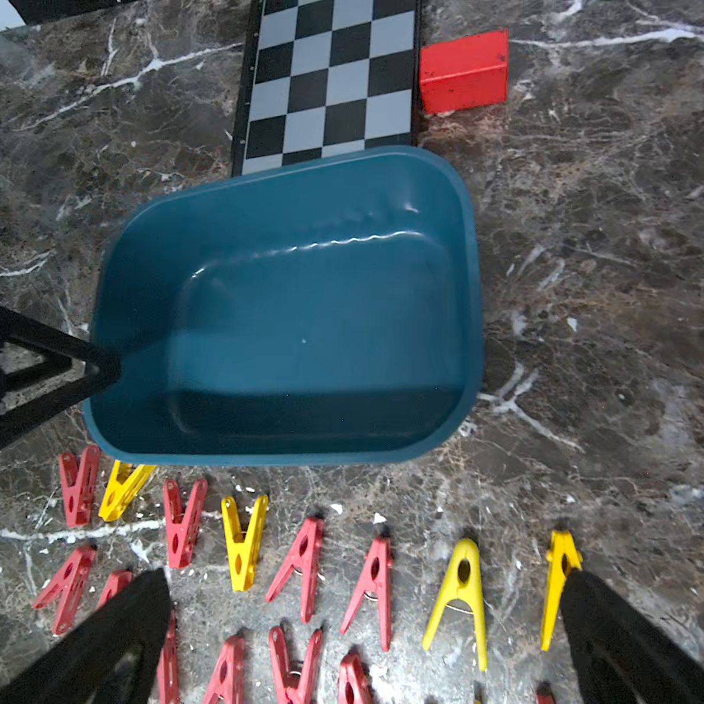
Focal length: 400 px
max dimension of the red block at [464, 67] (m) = 0.06
